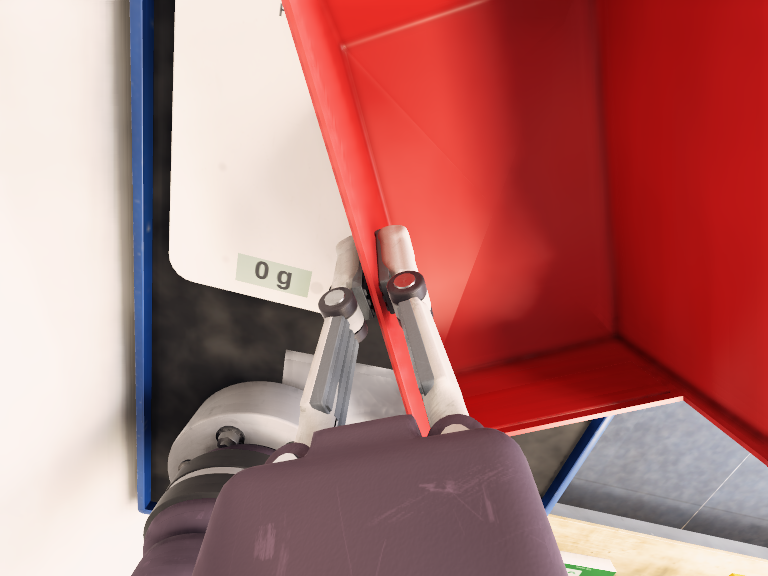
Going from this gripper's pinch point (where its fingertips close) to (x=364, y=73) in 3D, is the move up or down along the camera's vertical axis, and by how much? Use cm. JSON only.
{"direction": "up", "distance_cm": 11.5}

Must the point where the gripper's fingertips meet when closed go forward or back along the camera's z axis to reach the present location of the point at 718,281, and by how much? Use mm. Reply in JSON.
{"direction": "forward", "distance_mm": 24}

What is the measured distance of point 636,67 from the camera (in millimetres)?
167

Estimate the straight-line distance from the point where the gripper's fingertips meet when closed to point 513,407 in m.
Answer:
0.137

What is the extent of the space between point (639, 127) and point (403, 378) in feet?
0.581

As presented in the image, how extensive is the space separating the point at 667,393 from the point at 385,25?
25.2 cm

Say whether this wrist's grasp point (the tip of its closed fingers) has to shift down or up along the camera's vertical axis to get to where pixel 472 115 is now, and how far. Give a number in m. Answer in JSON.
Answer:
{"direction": "up", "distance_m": 0.094}

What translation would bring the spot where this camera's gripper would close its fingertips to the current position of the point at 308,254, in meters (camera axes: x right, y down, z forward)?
(-0.057, -0.019, 0.141)

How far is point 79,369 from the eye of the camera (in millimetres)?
272

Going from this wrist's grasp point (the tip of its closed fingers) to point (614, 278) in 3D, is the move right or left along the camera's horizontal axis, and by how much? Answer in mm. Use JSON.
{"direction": "right", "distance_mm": 157}

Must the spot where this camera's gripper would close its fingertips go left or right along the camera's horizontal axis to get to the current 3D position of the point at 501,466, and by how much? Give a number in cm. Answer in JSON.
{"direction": "right", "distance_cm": 2.0}

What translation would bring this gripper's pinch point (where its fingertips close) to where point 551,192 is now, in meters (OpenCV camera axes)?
(0.108, -0.052, 0.084)

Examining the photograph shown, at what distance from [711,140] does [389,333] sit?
154 millimetres

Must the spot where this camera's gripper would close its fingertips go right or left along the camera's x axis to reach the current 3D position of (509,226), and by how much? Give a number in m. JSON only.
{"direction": "right", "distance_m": 0.084}

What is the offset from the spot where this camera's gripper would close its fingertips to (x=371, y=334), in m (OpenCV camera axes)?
(-0.009, 0.050, 0.187)

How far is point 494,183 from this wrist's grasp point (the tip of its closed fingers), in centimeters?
12.4

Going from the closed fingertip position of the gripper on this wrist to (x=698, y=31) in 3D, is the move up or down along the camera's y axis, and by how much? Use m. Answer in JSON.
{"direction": "up", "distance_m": 0.093}

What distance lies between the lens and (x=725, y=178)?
0.452 ft

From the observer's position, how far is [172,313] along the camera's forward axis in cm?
31.3

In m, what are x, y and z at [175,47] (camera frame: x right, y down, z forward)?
(-0.134, -0.155, 0.220)
